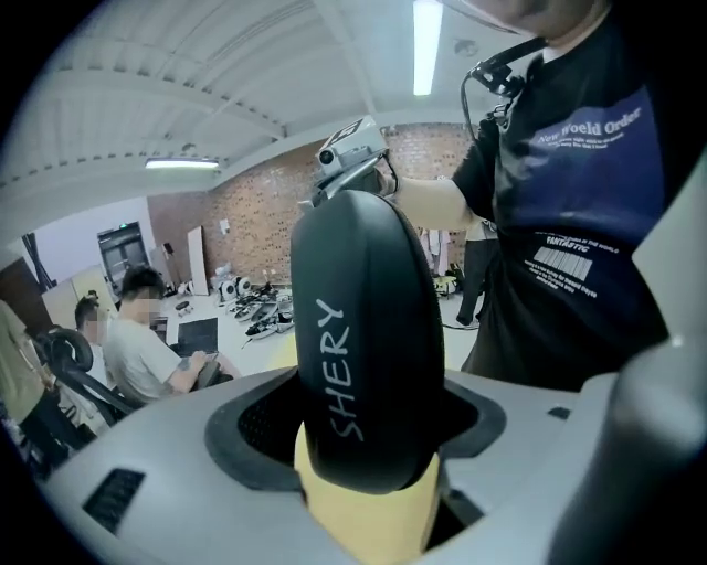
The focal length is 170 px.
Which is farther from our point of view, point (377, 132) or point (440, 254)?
point (440, 254)

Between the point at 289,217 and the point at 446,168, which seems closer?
the point at 446,168

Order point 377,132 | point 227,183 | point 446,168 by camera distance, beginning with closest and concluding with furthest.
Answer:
point 377,132
point 446,168
point 227,183

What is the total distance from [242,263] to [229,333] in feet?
6.504

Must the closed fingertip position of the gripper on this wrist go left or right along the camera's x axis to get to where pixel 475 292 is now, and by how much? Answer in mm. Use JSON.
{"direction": "right", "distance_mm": 1158}

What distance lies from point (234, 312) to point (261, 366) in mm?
1507

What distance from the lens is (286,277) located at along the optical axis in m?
3.202

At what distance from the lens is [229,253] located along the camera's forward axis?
3.264 m

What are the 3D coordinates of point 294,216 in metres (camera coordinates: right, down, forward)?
(-1.091, -1.185, 2.659)

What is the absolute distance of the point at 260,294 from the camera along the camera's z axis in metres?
2.963

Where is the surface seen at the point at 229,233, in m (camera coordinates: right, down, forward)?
(-2.829, -1.149, 3.060)

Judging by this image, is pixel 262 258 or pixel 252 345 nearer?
pixel 252 345

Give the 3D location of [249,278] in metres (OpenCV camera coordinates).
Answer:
(-2.478, -0.154, 3.420)

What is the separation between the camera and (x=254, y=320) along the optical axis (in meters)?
2.072

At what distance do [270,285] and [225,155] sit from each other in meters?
2.852

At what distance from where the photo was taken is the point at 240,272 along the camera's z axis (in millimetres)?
3402

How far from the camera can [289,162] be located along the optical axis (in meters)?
2.286

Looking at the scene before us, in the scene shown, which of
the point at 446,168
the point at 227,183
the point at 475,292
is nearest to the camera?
the point at 475,292

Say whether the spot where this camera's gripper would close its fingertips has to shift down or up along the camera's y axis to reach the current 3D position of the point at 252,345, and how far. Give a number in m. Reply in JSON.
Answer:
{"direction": "down", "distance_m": 0.638}

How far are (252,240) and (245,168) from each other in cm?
142.2

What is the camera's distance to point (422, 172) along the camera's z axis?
1.959 meters

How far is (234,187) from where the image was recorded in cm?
262.9

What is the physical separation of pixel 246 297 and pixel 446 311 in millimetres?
3358

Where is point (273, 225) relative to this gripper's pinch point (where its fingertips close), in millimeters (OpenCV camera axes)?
(-1569, -1163, 2695)

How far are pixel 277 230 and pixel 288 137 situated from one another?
162.5 centimetres

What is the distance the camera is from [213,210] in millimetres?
2914

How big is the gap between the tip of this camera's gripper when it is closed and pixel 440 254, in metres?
2.118
